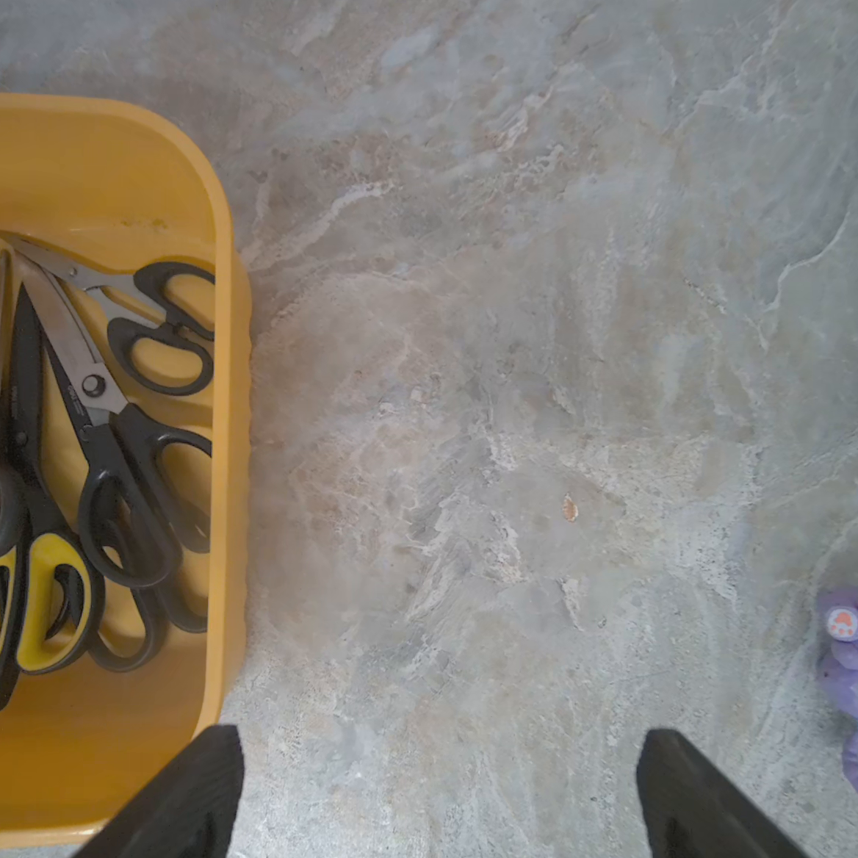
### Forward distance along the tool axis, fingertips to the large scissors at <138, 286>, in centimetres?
Roughly 18.9 cm ahead of the tips.

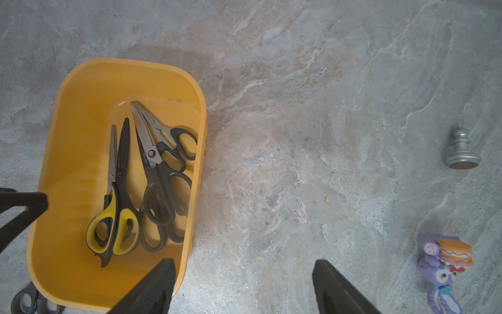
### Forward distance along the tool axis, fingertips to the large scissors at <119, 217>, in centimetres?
Roughly 12.0 cm ahead of the tips.

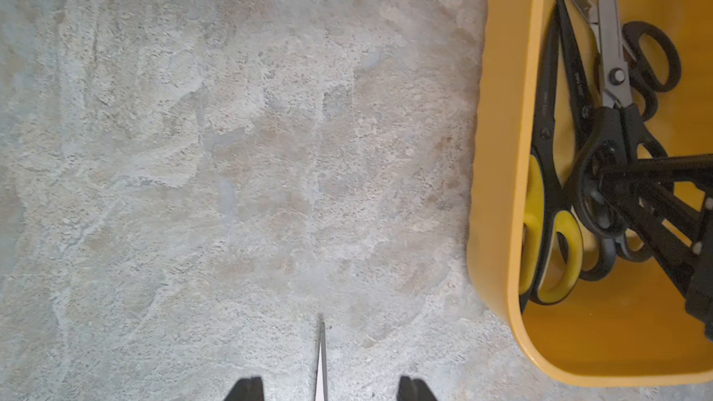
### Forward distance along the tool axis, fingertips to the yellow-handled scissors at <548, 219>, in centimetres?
Roughly 13.5 cm ahead of the tips.

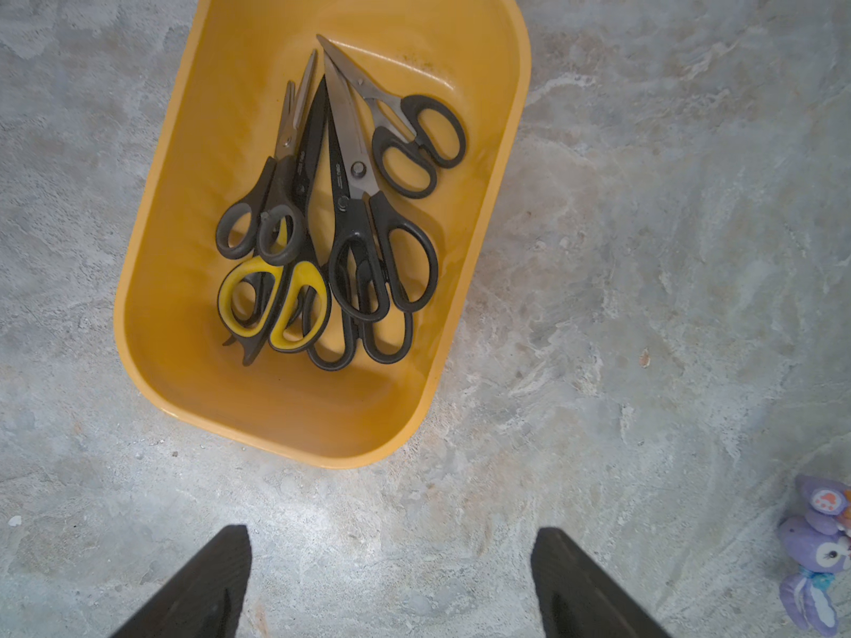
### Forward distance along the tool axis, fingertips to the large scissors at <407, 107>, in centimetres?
Roughly 21.4 cm ahead of the tips.

